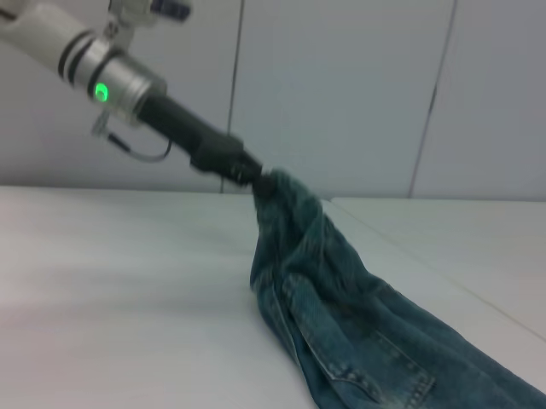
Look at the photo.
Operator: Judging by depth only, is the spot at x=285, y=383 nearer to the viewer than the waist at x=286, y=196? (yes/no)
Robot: yes
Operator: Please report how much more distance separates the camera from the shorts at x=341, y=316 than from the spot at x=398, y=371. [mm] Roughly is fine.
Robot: approx. 72 millimeters
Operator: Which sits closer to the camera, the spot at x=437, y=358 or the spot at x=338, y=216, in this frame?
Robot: the spot at x=437, y=358
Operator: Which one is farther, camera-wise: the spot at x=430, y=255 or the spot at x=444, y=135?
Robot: the spot at x=444, y=135
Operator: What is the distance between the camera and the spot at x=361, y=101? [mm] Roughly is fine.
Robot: approx. 890 millimeters
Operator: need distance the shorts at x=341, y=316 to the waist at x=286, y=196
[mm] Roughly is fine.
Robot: approx. 126 millimeters
